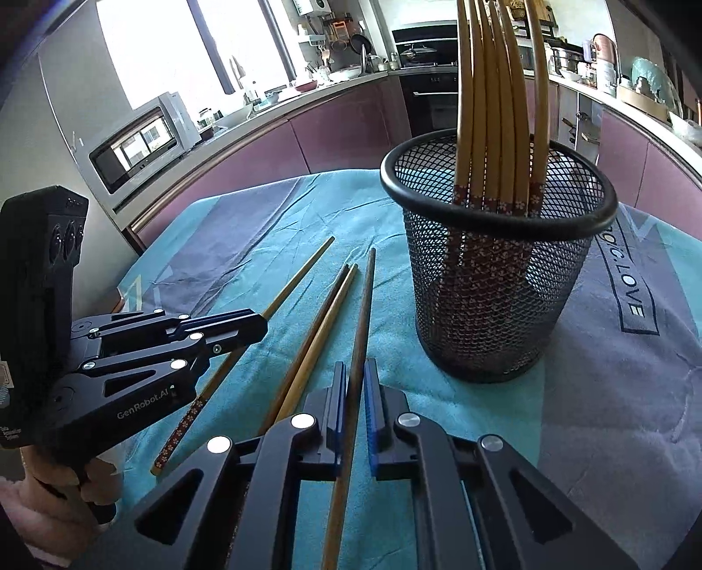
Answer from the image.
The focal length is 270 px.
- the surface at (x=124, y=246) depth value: 39.1 cm
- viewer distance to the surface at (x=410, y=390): 12.9 cm
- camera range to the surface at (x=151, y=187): 47.7 cm
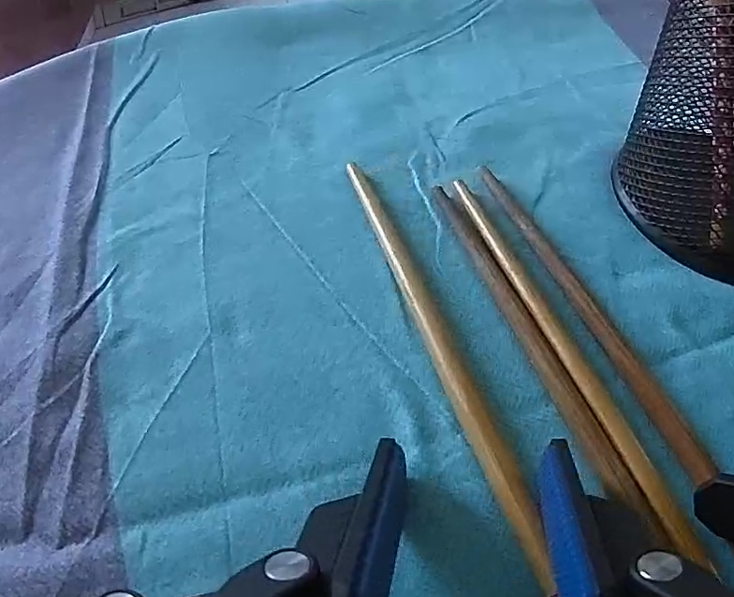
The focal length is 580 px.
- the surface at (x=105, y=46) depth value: 23.5 cm
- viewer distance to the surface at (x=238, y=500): 12.1 cm
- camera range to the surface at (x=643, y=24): 26.8 cm
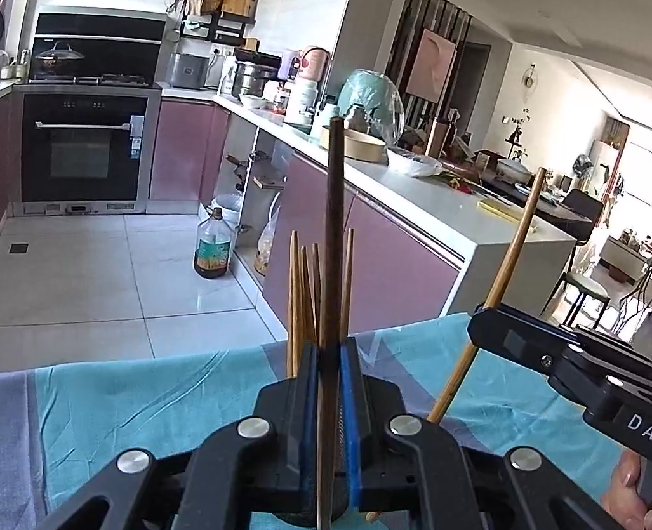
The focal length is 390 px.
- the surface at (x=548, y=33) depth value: 318.9 cm
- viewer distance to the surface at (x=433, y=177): 123.1 cm
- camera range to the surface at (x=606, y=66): 290.8 cm
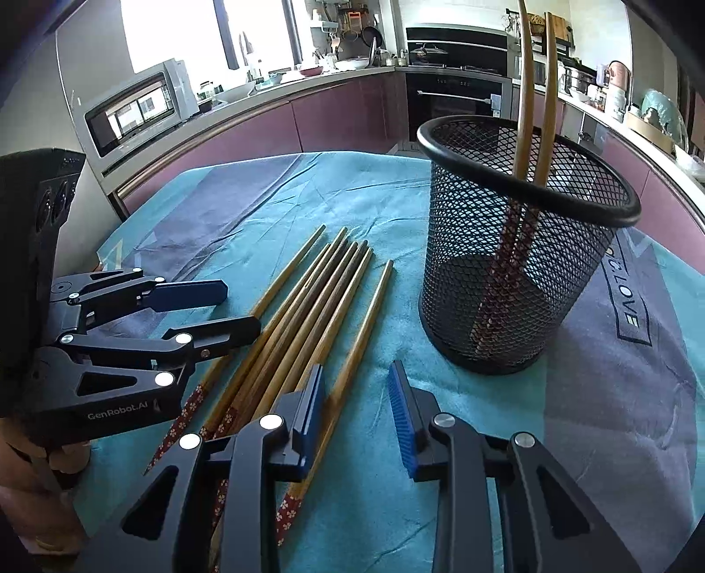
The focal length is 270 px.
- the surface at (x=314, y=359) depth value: 12.9 cm
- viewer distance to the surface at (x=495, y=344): 10.5 cm
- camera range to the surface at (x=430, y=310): 12.8 cm
